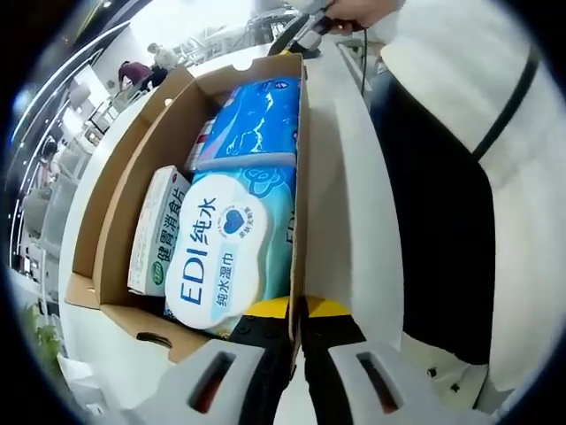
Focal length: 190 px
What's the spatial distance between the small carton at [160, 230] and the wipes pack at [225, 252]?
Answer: 7.3 centimeters
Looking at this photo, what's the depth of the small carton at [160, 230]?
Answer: 12.8 centimeters
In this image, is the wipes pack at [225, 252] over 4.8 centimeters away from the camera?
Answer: yes
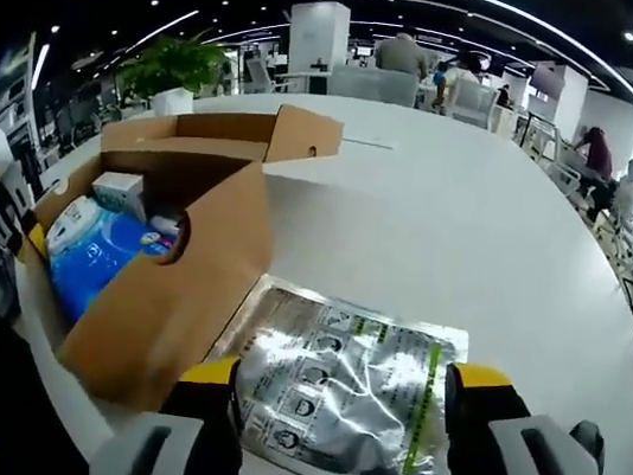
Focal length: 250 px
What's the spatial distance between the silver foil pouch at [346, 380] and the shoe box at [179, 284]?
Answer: 10.8 centimeters
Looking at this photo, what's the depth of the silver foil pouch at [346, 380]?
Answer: 13.0 centimeters
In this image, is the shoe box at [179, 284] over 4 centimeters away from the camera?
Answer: yes
